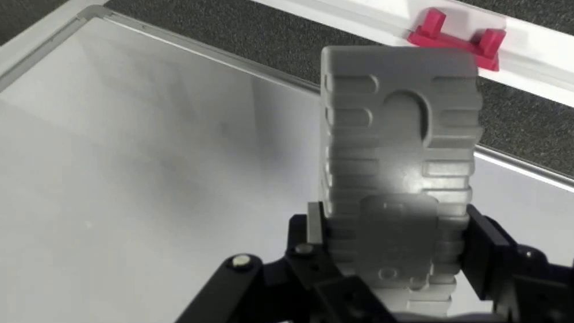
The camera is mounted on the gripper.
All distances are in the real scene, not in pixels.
the point at (6,210) to the point at (175,315) straight line: 8.9 inches
straight-line distance the point at (447,281) to the point at (45,100): 22.3 inches
real distance the point at (34,298) to the point at (51,44): 15.4 inches
lens-to-point at (45,100) distance: 21.6 inches
depth offset the point at (51,44) relative to the point at (47,221): 6.8 inches
deeper of the point at (34,298) and the point at (447,281): the point at (34,298)
